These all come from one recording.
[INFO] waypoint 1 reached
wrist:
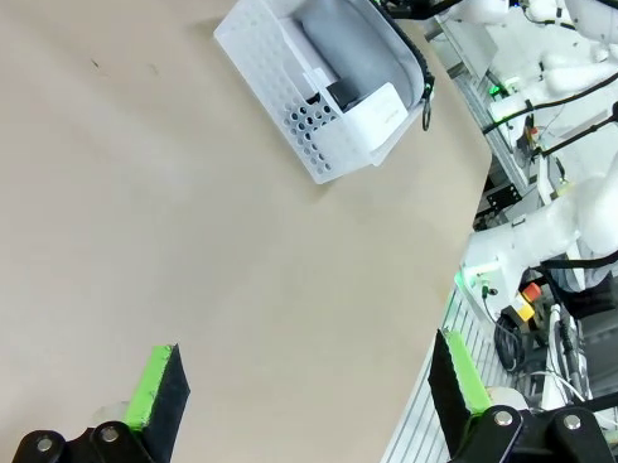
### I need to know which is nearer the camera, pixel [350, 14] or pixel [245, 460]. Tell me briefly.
Looks like pixel [245, 460].

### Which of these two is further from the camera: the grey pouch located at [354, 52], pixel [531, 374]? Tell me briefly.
Pixel [531, 374].

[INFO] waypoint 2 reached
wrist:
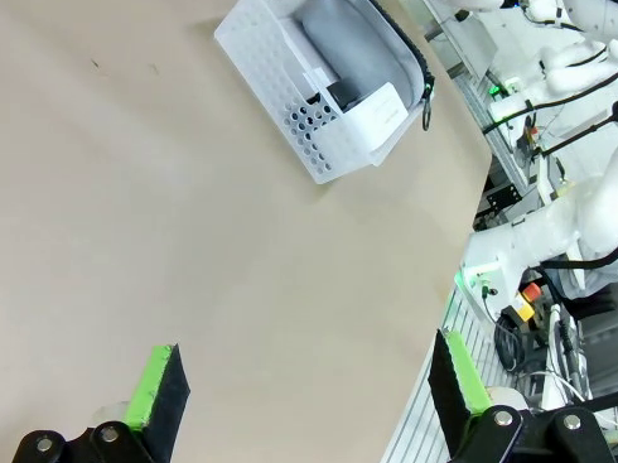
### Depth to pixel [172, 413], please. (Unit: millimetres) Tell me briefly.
110 millimeters.

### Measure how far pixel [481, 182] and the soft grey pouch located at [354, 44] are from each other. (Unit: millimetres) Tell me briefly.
Straight line: 484 millimeters.

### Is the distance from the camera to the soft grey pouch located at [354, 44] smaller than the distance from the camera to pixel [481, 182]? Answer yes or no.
yes

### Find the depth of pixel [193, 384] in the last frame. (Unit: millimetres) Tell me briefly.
It's about 290 millimeters away.

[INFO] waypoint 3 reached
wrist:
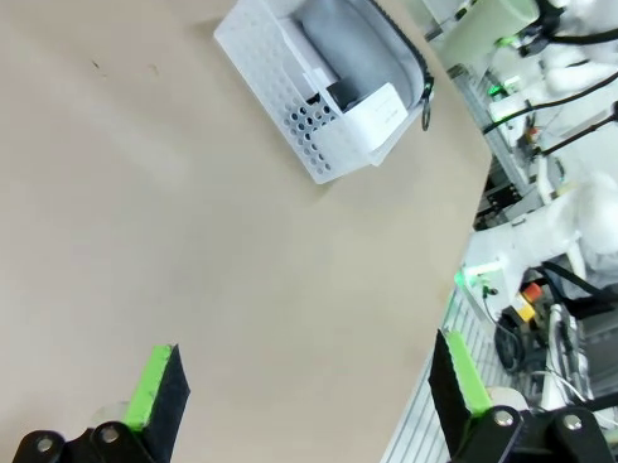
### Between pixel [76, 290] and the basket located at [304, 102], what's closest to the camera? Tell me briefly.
Pixel [76, 290] is nearer.

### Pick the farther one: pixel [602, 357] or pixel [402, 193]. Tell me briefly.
That would be pixel [602, 357].

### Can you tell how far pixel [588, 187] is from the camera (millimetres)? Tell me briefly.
Approximately 776 millimeters.

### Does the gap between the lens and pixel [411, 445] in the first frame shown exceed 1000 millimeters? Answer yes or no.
no

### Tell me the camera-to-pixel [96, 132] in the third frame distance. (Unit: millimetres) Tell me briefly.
Maybe 301 millimeters.

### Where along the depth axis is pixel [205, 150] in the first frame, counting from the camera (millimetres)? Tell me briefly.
Its depth is about 374 millimeters.

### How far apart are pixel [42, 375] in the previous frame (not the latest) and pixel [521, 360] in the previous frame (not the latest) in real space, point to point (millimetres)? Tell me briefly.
About 1120 millimeters.

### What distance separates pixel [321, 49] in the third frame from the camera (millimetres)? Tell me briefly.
Estimated at 573 millimeters.

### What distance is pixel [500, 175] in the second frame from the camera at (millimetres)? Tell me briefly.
Around 2035 millimeters.

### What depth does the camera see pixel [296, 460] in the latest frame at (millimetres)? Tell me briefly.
Roughly 327 millimeters.

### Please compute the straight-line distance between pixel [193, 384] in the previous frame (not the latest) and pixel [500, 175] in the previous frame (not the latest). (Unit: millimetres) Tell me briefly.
Approximately 2042 millimeters.

